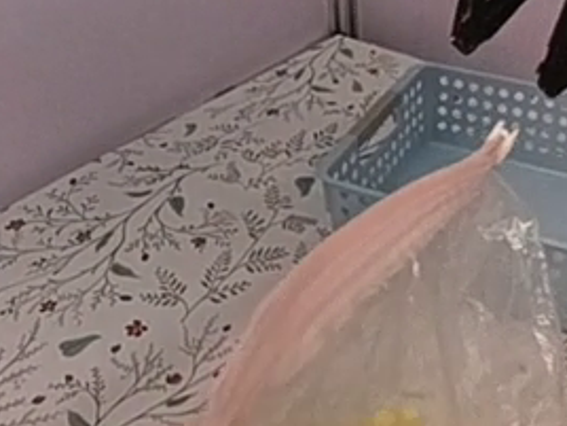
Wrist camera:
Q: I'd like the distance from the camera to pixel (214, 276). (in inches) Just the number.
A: 22.7
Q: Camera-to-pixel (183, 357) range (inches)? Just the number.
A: 20.2
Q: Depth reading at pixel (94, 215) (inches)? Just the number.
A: 25.8
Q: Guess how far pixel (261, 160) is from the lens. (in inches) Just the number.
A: 27.8
